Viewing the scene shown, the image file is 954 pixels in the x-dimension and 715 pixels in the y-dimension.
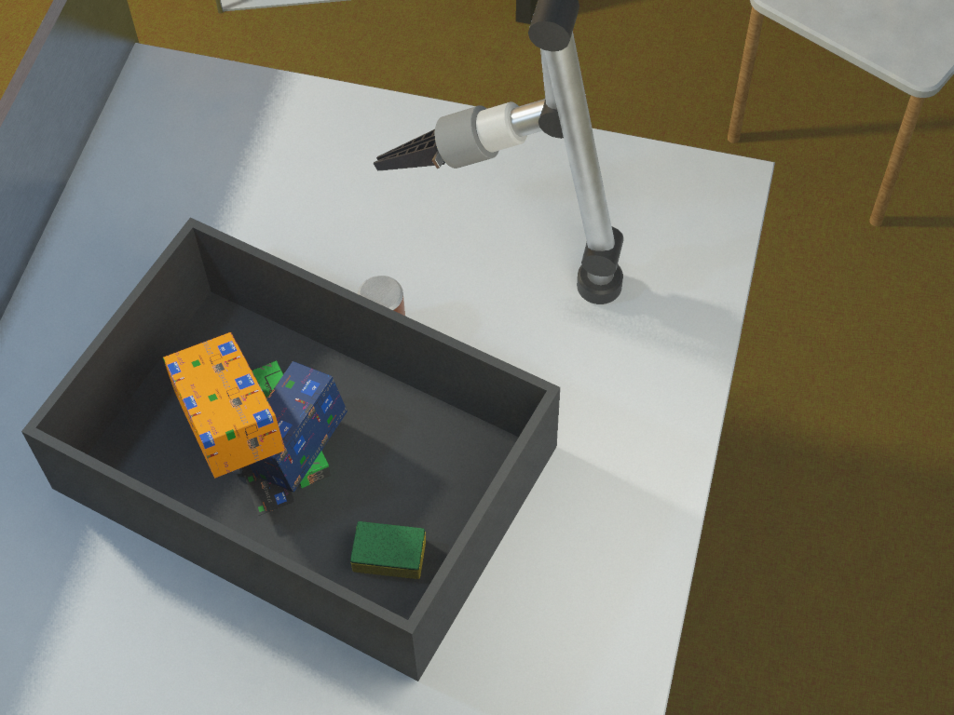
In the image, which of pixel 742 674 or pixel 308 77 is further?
pixel 742 674

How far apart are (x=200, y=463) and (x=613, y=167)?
811mm

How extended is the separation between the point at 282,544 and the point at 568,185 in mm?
748

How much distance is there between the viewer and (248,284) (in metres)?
2.342

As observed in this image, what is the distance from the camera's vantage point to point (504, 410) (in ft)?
7.367

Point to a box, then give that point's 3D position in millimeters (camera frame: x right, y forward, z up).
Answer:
(301,424), at (-239, 2166, -91)

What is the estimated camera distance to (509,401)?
2.218m

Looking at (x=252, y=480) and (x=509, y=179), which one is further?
(x=509, y=179)

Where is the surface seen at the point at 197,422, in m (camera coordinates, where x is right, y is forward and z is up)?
(-0.369, 2.105, -0.086)

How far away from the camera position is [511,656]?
212.1cm

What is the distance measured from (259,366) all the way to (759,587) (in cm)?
121.1

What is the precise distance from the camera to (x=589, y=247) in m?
2.321

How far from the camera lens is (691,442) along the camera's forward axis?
2.285 m

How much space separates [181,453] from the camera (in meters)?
2.284

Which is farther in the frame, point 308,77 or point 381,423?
point 308,77

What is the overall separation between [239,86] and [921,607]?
1.611 meters

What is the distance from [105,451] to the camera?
2288 mm

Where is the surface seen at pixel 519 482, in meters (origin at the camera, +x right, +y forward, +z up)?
(0.057, 2.156, -0.170)
